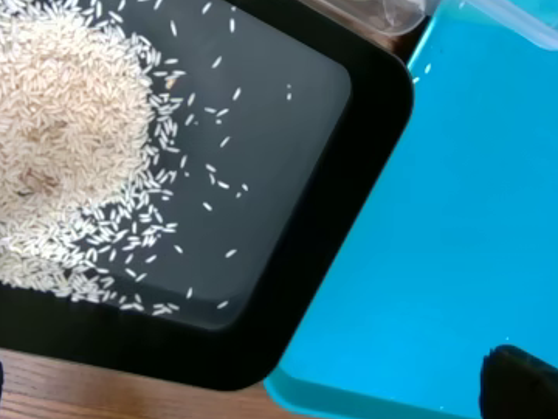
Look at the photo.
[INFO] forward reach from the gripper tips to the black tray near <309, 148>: 18.4 cm
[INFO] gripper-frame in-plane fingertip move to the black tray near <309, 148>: 3.6 cm right / 3.0 cm down
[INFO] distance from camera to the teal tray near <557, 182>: 33.5 cm
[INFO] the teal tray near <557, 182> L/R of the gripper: right
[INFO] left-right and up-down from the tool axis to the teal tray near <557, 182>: 21.0 cm right / 7.3 cm down
